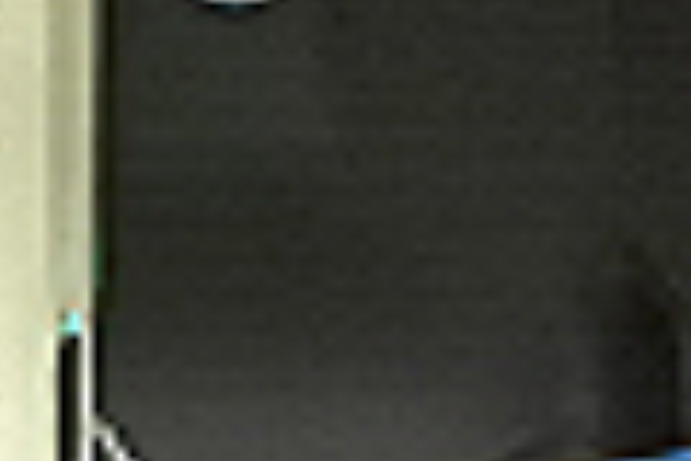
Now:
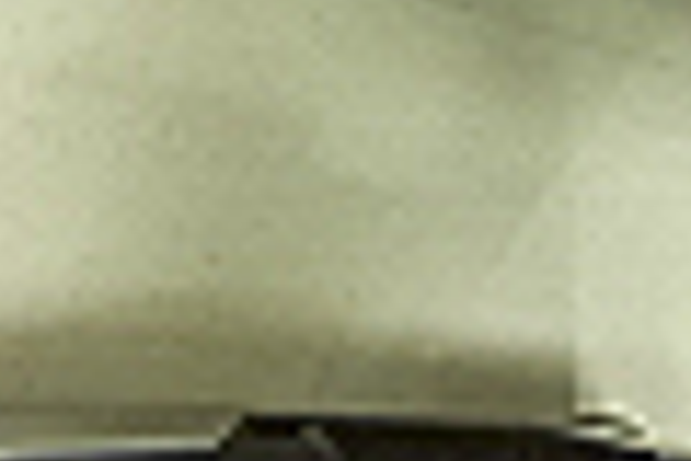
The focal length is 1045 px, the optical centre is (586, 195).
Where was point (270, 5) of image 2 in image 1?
out of view
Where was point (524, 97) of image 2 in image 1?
out of view
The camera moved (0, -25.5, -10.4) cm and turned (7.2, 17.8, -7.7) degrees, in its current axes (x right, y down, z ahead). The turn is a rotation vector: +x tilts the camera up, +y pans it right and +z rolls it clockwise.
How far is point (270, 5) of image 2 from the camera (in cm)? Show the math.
In image 1: out of view, so can't triangulate
Estimated depth ≈ 92.7 cm
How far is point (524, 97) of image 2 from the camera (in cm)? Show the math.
In image 1: out of view, so can't triangulate
Estimated depth ≈ 110.3 cm
